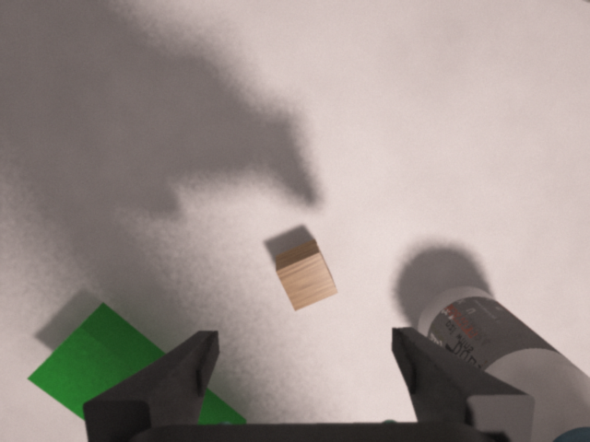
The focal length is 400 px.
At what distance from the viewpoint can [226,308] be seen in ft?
0.799

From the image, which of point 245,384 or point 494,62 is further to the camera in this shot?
point 245,384

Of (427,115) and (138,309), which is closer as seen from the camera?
(427,115)

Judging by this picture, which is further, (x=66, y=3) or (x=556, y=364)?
(x=66, y=3)

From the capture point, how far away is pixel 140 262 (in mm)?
234

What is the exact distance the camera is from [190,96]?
0.212 metres

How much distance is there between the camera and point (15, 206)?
0.222 m

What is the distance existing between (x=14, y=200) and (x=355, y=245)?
195 millimetres

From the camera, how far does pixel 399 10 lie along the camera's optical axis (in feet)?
0.676

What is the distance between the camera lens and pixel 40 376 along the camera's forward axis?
216 mm

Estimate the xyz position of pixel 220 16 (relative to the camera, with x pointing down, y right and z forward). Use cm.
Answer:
(-10.5, -3.8, 20.3)

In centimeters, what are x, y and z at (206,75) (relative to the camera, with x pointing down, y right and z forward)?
(-7.7, -4.7, 20.9)

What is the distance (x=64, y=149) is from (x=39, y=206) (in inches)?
1.44

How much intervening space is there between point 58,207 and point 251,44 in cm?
14.0

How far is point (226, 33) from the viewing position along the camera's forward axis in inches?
8.07

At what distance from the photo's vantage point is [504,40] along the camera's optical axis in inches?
8.34

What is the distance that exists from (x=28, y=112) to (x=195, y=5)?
10.5cm
